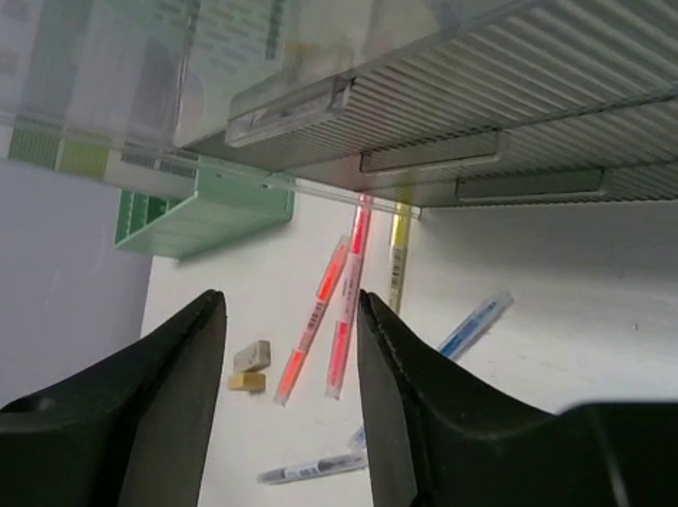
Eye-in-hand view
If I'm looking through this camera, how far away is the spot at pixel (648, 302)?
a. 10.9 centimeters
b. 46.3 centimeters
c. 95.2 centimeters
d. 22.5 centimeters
d
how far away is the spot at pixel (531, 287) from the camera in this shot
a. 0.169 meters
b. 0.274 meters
b
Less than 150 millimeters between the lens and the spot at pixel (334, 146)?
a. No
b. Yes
a
